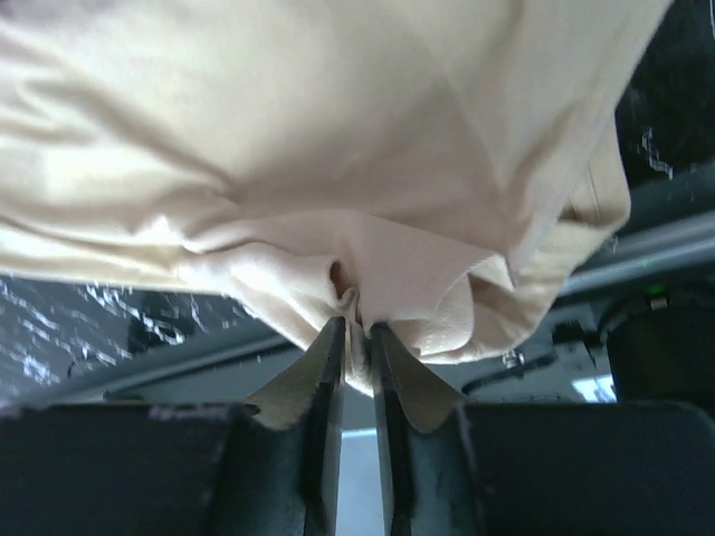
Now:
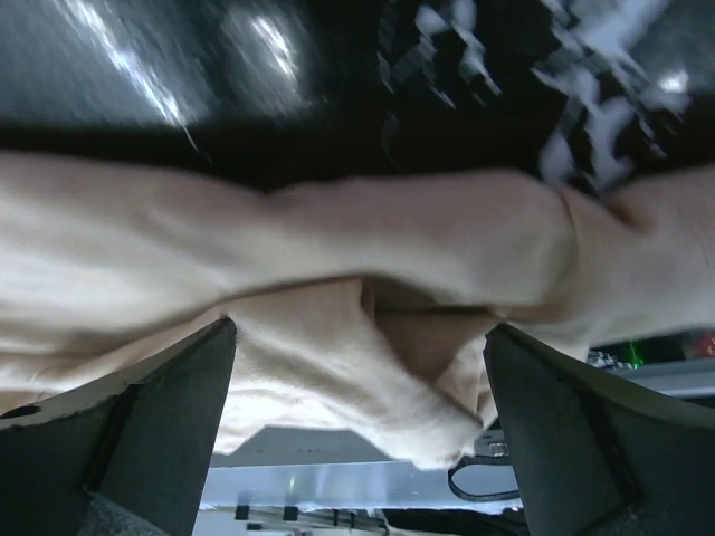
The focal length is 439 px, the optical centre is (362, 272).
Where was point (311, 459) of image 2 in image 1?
[354, 415]
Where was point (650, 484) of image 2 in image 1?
on the gripper
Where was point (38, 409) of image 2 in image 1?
on the gripper
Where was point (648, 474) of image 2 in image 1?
on the gripper
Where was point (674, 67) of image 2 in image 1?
out of view
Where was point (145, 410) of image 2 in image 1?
on the gripper
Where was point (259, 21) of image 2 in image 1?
out of view
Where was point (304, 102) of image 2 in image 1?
out of view
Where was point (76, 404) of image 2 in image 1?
on the gripper
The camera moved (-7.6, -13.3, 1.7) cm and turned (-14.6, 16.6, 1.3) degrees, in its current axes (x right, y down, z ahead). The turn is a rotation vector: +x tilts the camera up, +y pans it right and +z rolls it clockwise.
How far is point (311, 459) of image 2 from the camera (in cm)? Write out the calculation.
Match in image 1: (354, 415)
Lens distortion: small
Without the rotation = (354, 415) rotated by (14.6, -16.6, -1.3) degrees = (227, 303)
Shift in y = 303 - 459 = -156 px
Pixels from centre = 303 - 272 = 31 px
Depth = (focal length × move down - pixels from centre × move ahead) / shift = (439 × (-13.3) - 31 × 1.7) / (-156) = (-5838.7 - 52.7) / (-156) = -5891.4 / (-156) = 37.8 cm
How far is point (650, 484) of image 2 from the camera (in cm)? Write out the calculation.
Match in image 1: it moves with the camera, so can't triangulate
Estimated depth ≈ 6.3 cm
